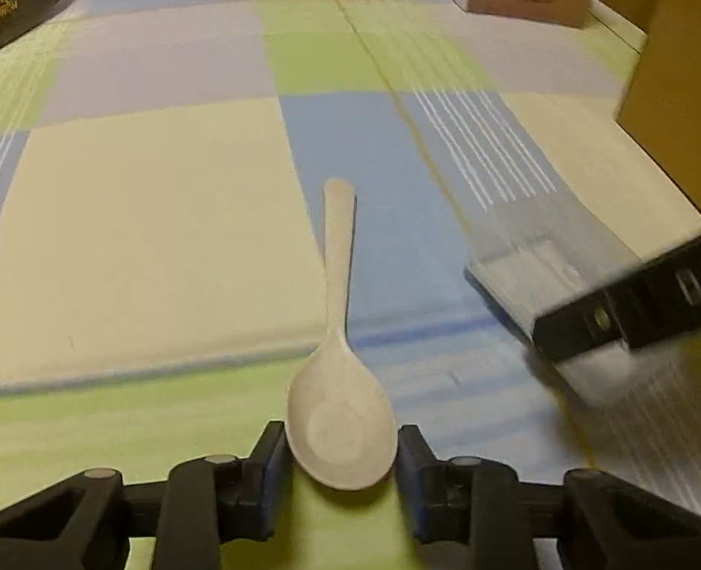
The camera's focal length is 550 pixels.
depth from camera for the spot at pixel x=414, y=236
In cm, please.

23.9 centimetres, roughly.

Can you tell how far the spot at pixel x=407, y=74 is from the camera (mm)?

About 343 millimetres from the camera.

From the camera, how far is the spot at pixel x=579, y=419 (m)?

Depth: 0.186 metres.

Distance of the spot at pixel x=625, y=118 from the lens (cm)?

33.7 centimetres, roughly.

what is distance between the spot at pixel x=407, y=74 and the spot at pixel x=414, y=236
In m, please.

Close to 0.157 metres.

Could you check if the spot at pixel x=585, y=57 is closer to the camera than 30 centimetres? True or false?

False.

